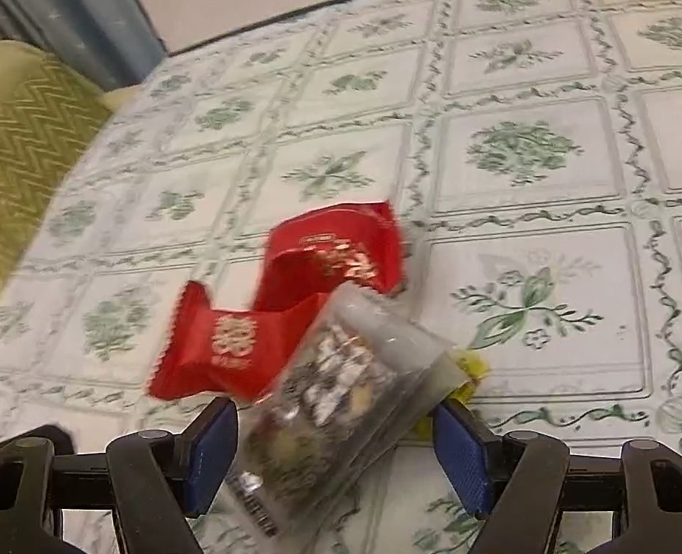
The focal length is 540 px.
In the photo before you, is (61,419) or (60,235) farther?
(60,235)

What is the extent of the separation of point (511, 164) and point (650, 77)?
0.10m

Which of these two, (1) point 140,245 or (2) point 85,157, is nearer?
(1) point 140,245

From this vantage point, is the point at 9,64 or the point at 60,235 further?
the point at 9,64

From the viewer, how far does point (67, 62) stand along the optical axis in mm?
1208

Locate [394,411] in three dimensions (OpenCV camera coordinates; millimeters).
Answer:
(13, 33, 134)

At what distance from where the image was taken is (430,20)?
0.36 metres

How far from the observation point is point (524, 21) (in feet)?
1.03

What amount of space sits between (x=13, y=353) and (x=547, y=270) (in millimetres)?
294

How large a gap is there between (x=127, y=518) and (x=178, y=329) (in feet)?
0.45

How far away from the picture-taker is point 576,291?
182mm

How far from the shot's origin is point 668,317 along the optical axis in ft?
0.53

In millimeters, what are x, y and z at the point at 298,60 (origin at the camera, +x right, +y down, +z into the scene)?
(-32, -163, 394)

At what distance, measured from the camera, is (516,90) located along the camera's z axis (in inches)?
10.51

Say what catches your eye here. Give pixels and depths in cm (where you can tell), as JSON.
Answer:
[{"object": "red packets", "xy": [277, 321], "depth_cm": 19.3}, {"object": "clear packet", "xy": [343, 402]}]

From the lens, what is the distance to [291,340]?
190mm

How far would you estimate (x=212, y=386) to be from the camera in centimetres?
19.3

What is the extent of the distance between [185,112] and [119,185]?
81 mm
